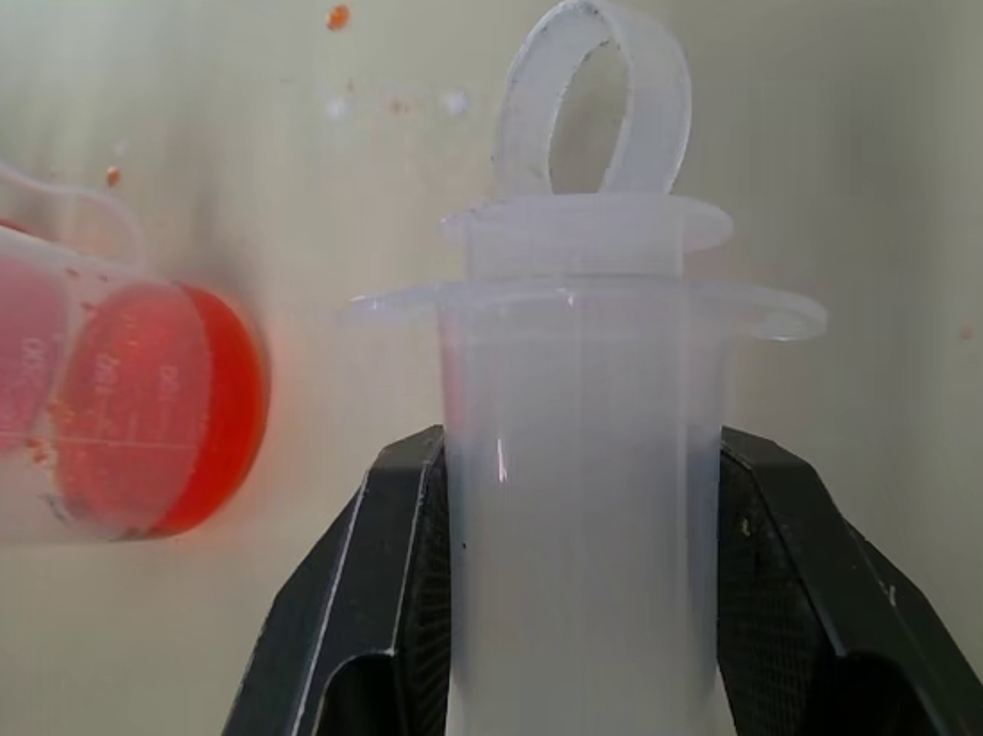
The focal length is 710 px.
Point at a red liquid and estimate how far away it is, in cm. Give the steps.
Pixel: (179, 421)
Endpoints: (117, 530), (204, 292)
Apparent size = √((204 − 117)² + (530 − 292)²) = 253 px
Real size ≈ 6.0 cm
Distance from the camera = focal length × real size ÷ apparent size = 710 × 6.0 ÷ 253 = 16.8 cm
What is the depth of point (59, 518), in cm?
15.2
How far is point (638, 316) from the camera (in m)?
0.074
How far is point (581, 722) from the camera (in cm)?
7.8
